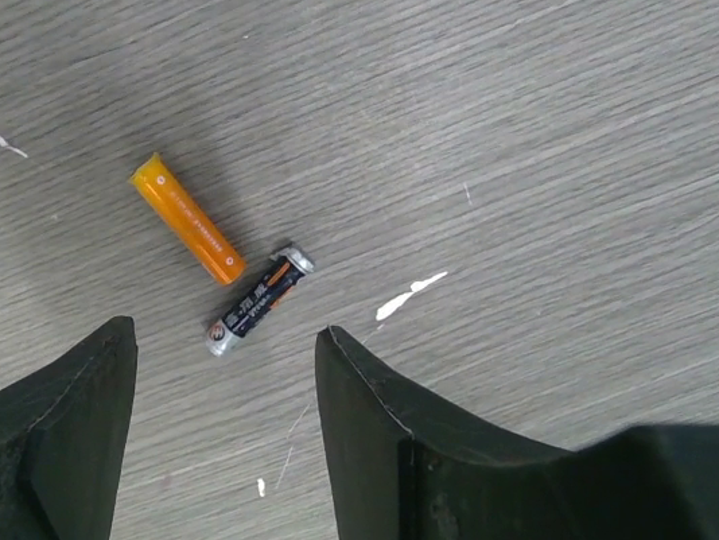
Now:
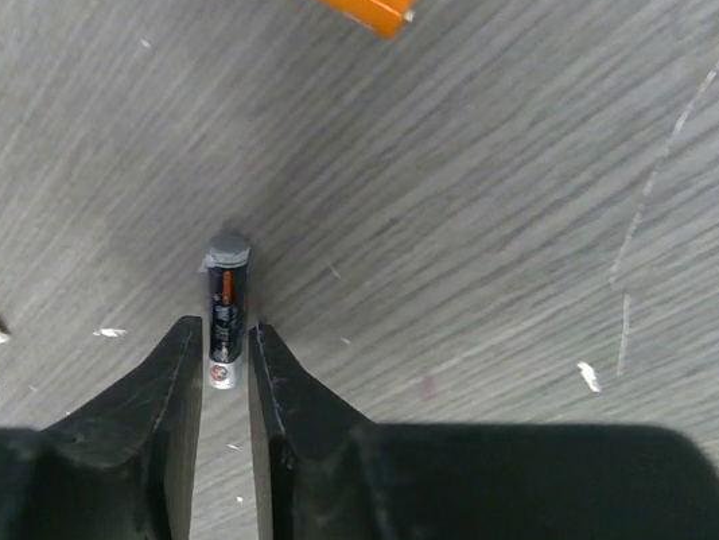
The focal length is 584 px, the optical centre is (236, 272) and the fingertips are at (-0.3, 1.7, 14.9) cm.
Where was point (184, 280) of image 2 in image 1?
[11, 379]
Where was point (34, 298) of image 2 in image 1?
out of view
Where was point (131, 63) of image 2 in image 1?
[38, 224]
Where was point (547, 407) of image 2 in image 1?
[234, 503]
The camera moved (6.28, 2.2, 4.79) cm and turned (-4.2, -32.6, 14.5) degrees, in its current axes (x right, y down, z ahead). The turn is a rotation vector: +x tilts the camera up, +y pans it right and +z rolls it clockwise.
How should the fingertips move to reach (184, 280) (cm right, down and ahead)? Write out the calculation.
Match in image 1: (11, 379)
Lens distortion: small
Corrected for the turn = (11, 379) rotated by (4.2, 32.6, -14.5) degrees = (379, 340)
Parallax in x = 379 − 184 = 195 px
Pixels from centre = 379 − 236 = 143 px
Depth = (focal length × move right − pixels from centre × move ahead) ÷ parallax = (584 × 6.28 − 143 × 4.79) ÷ 195 = (3667.52 − 684.97) ÷ 195 = 2982.55 ÷ 195 = 15.3 cm
Right of the camera = (x − centre x) × depth ÷ focal length = (184 − 236) × 15.3 ÷ 584 = -1.4 cm
Down from the camera = (y − centre y) × depth ÷ focal length = (280 − 272) × 15.3 ÷ 584 = 0.2 cm
From the fingertips = (right, down, depth) − fingertips = (-1.4, 0.2, 15.3) − (-0.3, 1.7, 14.9) = (-1.1, -1.5, 0.4) cm
Would the fingertips close on that exact spot? maybe
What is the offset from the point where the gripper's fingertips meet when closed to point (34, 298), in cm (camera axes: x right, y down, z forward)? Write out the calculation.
Match in image 1: out of view, so can't triangulate
Depth ≈ 17.8 cm
Right of the camera = (x − centre x) × depth ÷ focal length = (34 − 236) × 17.8 ÷ 584 = -6.2 cm
Down from the camera = (y − centre y) × depth ÷ focal length = (298 − 272) × 17.8 ÷ 584 = 0.8 cm
From the fingertips = (right, down, depth) − fingertips = (-6.2, 0.8, 17.8) − (-0.3, 1.7, 14.9) = (-5.9, -0.9, 2.9) cm
Would the fingertips close on that exact spot? no
